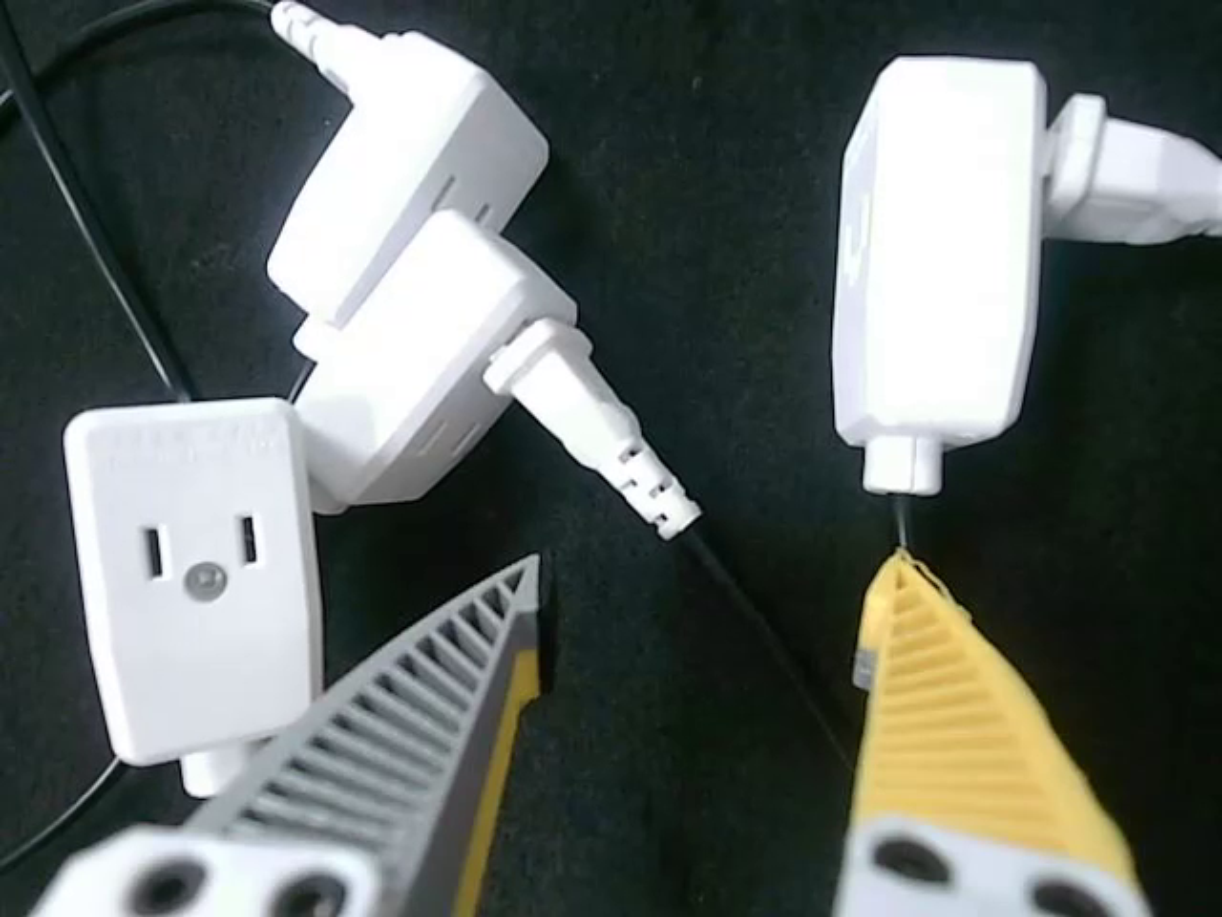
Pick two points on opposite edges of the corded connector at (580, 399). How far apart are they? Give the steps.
Physical size ≈ 3.6 cm
Edges: (513, 341), (685, 489)
Apparent size = sqrt((685 - 513)^2 + (489 - 341)^2) = 227 px
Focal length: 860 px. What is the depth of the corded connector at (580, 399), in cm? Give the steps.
Depth = focal length * physical size / apparent size = 860 * 3.6 / 227 = 13.6 cm
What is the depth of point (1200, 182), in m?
0.110
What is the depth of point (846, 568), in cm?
13.5
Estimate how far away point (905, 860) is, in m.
0.074
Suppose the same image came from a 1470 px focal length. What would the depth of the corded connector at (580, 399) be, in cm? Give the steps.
Depth = focal length * physical size / apparent size = 1470 * 3.6 / 227 = 23.3 cm
